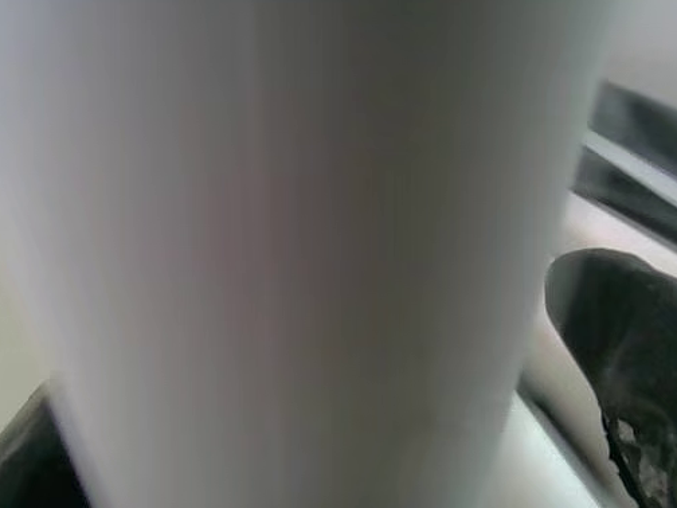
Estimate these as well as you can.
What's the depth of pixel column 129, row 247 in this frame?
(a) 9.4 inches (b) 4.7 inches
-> b
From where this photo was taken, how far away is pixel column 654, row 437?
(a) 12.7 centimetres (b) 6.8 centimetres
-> b
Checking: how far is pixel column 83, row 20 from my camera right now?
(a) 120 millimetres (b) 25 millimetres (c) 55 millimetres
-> a
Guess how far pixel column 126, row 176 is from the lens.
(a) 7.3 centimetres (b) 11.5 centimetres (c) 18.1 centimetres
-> b
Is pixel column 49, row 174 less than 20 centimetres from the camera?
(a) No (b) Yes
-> b
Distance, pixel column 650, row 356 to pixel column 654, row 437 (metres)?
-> 0.010 metres.
